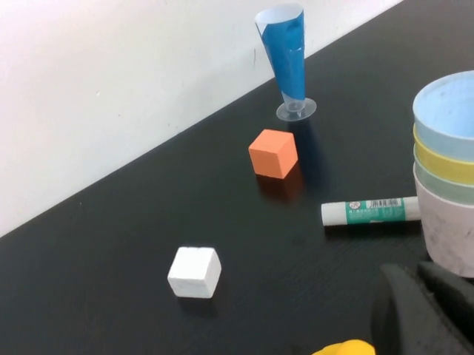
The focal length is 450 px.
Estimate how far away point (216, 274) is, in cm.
40.1
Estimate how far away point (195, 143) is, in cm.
61.2
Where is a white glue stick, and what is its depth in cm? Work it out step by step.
Pixel: (370, 211)
Edges: (369, 200), (371, 223)
Apparent size = √((371 − 369)² + (223 − 200)²) = 23 px
Real size ≈ 2.0 cm
Distance = focal length × real size ÷ apparent size = 450 × 2.0 ÷ 23 = 39.1 cm
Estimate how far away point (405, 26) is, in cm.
73.7
